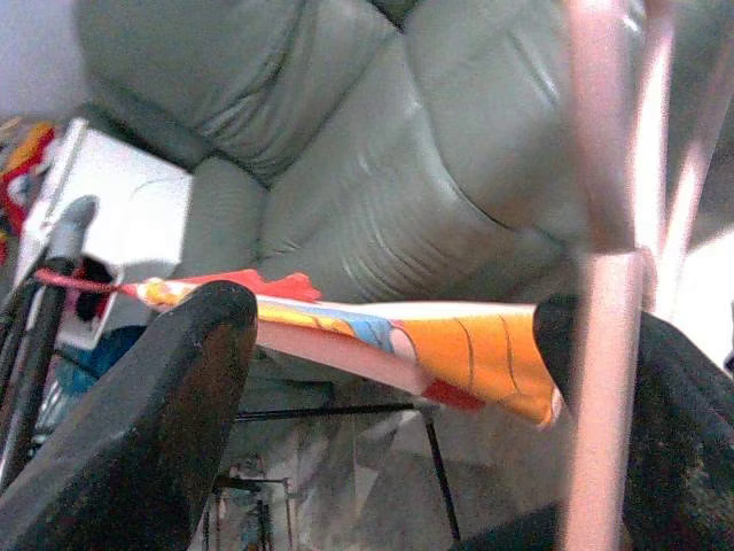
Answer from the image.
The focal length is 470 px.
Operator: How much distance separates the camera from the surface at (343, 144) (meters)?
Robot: It's roughly 0.883 meters from the lens.
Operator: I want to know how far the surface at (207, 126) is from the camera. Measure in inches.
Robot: Around 41.2 inches.
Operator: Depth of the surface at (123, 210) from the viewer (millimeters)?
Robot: The camera is 977 millimeters from the surface at (123, 210).
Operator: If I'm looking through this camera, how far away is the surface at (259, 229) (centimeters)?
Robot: It's 106.1 centimeters away.
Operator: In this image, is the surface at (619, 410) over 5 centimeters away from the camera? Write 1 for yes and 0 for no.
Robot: 1
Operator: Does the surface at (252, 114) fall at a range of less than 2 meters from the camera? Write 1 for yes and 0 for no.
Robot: 1
